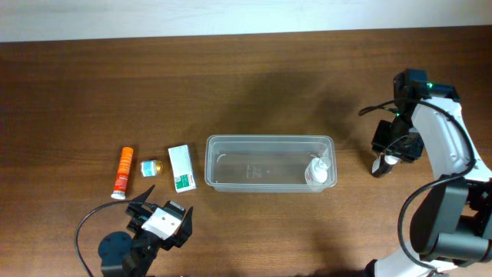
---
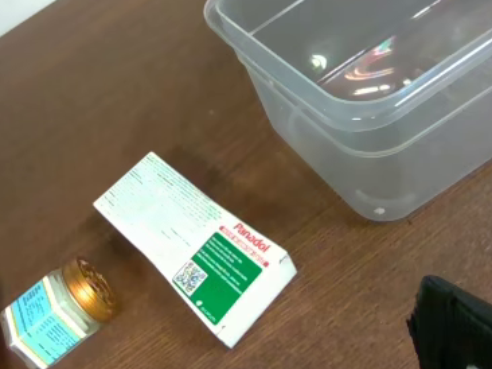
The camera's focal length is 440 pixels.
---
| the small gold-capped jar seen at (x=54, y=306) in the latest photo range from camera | 22.2cm |
